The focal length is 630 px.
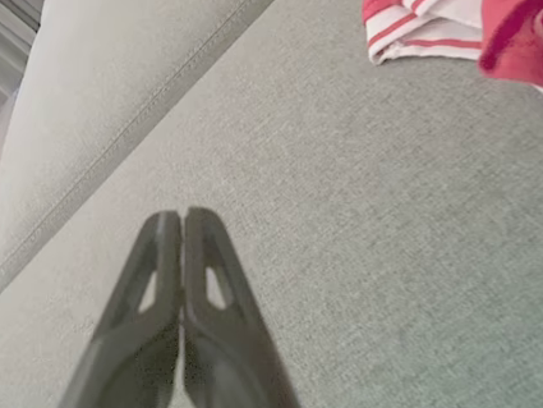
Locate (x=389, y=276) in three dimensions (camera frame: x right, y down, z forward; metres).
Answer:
(0.036, 0.023, 0.206)

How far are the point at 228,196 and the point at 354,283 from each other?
0.322 ft

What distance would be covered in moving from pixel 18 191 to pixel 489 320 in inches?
25.47

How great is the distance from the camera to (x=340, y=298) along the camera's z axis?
21.3 centimetres

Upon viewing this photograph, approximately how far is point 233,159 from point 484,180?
0.137 meters

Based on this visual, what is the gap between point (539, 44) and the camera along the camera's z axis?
0.593 feet

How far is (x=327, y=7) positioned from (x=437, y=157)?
0.510 ft

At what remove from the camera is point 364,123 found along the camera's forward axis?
255mm

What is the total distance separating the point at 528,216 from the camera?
0.613 feet

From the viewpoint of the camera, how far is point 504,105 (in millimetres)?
213

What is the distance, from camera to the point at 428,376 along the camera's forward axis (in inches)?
7.10

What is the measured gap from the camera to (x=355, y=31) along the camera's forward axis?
30.3 cm

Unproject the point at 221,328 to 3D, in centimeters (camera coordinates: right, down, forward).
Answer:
(-0.6, 1.5, 7.8)

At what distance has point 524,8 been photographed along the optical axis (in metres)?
0.187

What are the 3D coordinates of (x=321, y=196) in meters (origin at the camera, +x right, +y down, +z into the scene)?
(0.019, -0.003, 0.249)

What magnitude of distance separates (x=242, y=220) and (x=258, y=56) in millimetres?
138

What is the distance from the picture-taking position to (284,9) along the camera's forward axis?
0.397 metres
